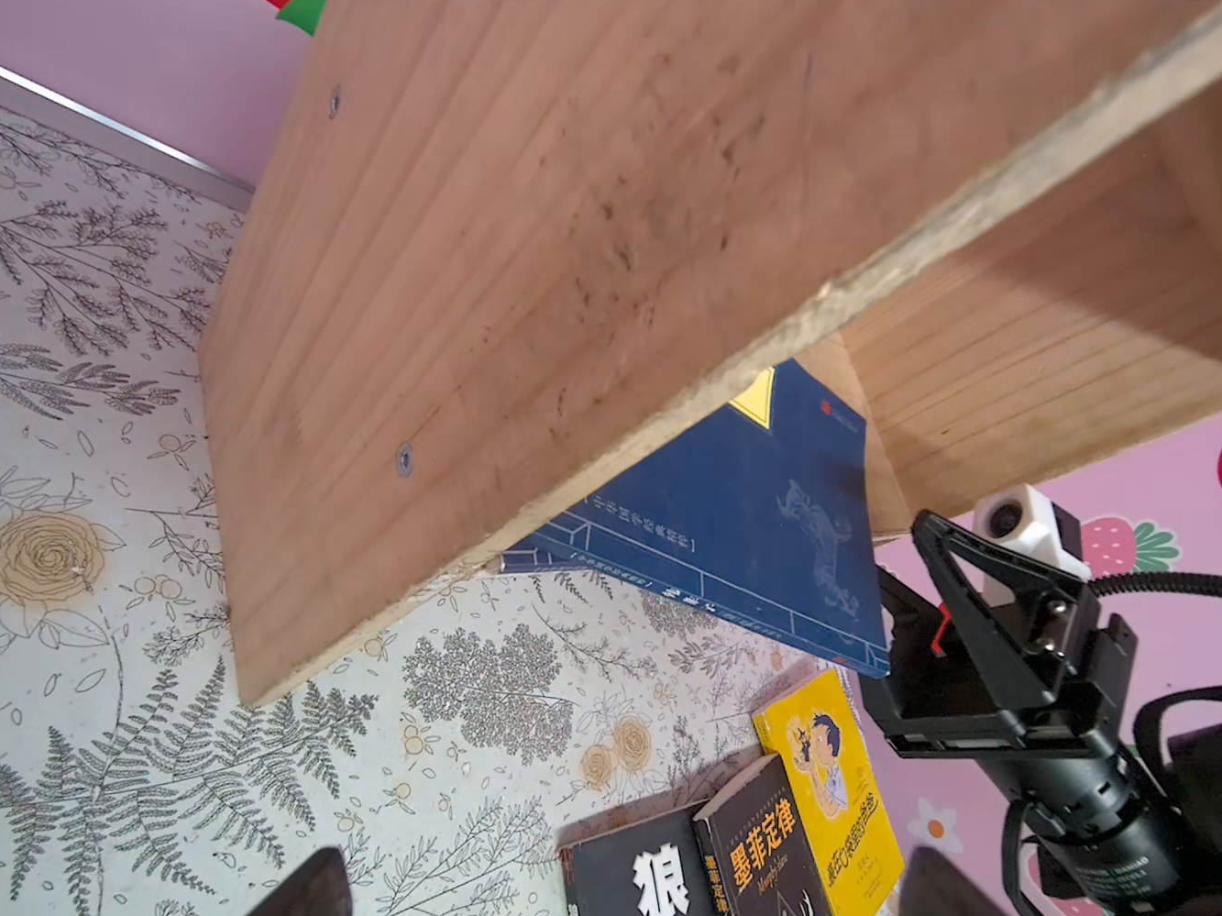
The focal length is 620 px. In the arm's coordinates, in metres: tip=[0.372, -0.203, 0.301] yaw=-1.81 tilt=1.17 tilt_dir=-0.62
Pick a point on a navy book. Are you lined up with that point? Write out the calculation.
Navy book: pixel (732, 525)
Going straight down, the gripper lands at: (210, 913)
Offset right in the image: about 0.097 m
Offset up in the image: about 0.121 m
Image right, in the arm's axes = (cos(yaw), sin(yaw)) = (cos(-1.81), sin(-1.81)) = (-0.237, -0.972)
Image up, in the arm's axes = (-sin(yaw), cos(yaw)) = (0.972, -0.237)
Move = offset right * image right + offset up * image up = 0.097 * (-0.237, -0.972) + 0.121 * (0.972, -0.237) = (0.095, -0.123) m
Target = tip + move = (0.372, -0.203) + (0.095, -0.123) = (0.467, -0.326) m
Distance to move = sqrt(0.095^2 + (-0.123)^2) = 0.155 m
Lined up (within 0.02 m)? 0.155 >= 0.02, so no
